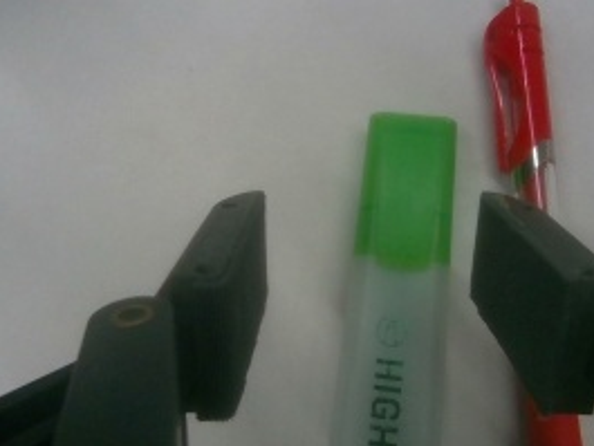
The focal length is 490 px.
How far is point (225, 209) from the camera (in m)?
0.091
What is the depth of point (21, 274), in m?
0.137
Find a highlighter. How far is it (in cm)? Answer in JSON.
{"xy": [384, 433], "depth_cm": 10.5}
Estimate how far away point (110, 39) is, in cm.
16.0
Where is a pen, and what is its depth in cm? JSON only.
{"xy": [514, 52], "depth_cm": 13.6}
